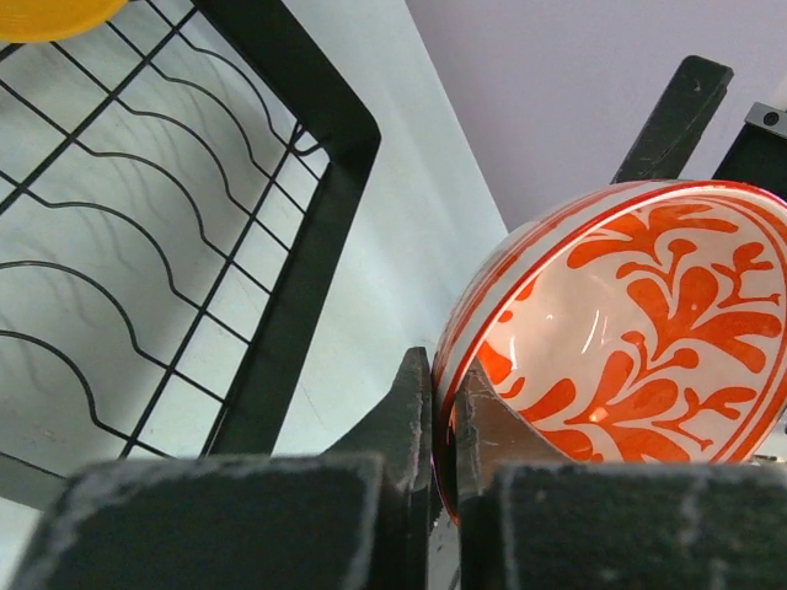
How far sideways must you move the gripper to be aligned with the red-patterned bowl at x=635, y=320?
Answer: 5.9 centimeters to the right
